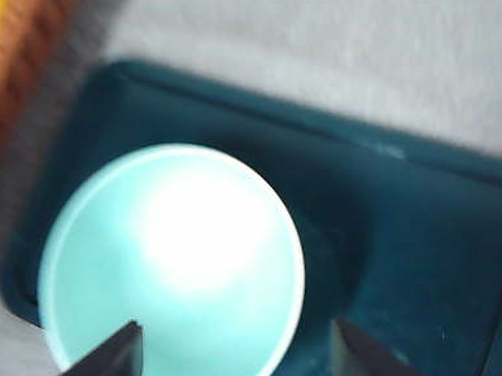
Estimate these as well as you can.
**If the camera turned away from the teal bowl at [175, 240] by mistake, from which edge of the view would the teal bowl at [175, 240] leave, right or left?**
left

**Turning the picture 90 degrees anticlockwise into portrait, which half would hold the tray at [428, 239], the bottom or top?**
top

